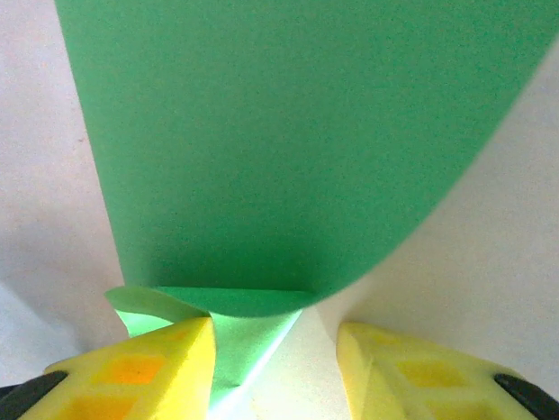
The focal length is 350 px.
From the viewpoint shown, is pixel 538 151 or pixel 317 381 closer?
pixel 538 151

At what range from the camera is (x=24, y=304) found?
14.7cm

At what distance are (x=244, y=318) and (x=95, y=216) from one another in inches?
2.18

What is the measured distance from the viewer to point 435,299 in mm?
77

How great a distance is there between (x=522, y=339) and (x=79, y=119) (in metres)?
0.116

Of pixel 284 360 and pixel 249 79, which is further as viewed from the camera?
pixel 284 360

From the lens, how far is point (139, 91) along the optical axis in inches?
3.17

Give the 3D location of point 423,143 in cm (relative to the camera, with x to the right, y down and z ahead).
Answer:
(2.6, -1.2, 6.4)

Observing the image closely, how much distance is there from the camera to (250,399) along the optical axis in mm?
119

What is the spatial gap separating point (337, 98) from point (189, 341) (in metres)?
0.059

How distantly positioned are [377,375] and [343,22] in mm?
64

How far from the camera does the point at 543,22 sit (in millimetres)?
51

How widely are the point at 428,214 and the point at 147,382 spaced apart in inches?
2.51

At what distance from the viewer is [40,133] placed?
9.8 cm

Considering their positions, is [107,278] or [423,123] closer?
[423,123]

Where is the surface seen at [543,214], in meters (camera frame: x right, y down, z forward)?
(0.047, 0.001, 0.062)

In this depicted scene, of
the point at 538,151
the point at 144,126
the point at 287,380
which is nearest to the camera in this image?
the point at 538,151

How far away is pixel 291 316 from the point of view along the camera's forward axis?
0.089 m

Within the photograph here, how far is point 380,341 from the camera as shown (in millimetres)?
77

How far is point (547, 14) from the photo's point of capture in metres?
0.051

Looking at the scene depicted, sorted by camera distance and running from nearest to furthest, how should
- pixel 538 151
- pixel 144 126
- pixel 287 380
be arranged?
pixel 538 151 → pixel 144 126 → pixel 287 380

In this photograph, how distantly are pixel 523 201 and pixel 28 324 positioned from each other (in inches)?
7.36

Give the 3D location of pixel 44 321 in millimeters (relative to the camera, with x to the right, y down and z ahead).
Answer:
(-99, 47, 148)
